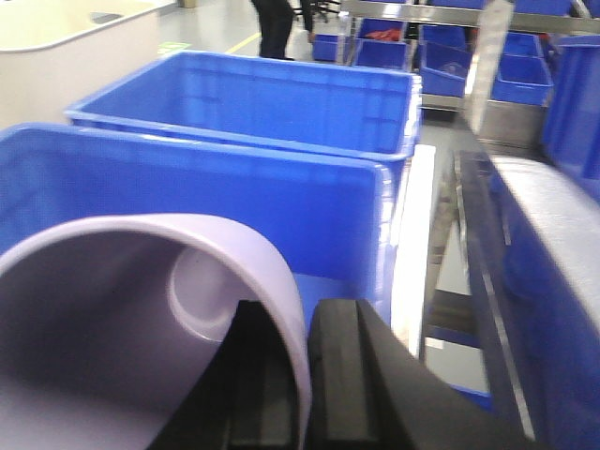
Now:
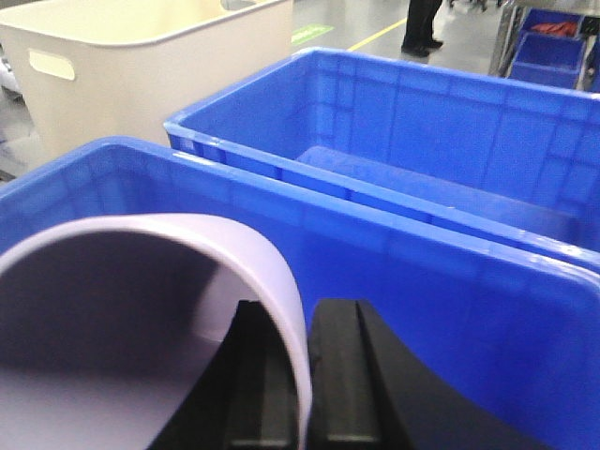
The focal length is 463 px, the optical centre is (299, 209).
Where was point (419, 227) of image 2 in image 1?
[272, 153]
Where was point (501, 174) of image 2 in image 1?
[336, 137]
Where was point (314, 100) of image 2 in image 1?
[184, 94]
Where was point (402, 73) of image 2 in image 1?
[253, 66]
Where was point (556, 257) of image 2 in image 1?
[354, 157]
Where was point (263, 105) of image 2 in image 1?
[144, 97]
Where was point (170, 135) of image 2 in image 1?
[73, 120]
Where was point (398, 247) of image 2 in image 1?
[261, 168]
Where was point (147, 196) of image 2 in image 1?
[61, 169]
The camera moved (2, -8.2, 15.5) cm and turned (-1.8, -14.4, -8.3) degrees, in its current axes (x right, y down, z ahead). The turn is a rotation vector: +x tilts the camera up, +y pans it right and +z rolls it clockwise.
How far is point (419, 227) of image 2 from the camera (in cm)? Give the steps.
In image 1: (272, 153)
Lens distortion: small
With the camera's turn undone = (272, 153) rotated by (1.8, 14.4, 8.3) degrees = (399, 142)
Parallax in y = 142 - 227 = -85 px
Pixels from centre = 142 - 209 = -67 px
Depth = (focal length * move down - pixels from centre * move ahead) / parallax = (463 * (-8.2) - (-67) * 15.5) / (-85) = (-3796.6 - (-1038.5)) / (-85) = -2758.1 / (-85) = 32.4 cm
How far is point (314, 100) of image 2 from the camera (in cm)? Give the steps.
In image 1: (184, 94)
Lens distortion: small
With the camera's turn undone = (184, 94) rotated by (1.8, 14.4, 8.3) degrees = (320, 75)
Parallax in y = 75 - 100 = -25 px
Pixels from centre = 75 - 209 = -134 px
Depth = (focal length * move down - pixels from centre * move ahead) / parallax = (463 * (-8.2) - (-134) * 15.5) / (-25) = (-3796.6 - (-2077)) / (-25) = -1719.6 / (-25) = 68.8 cm
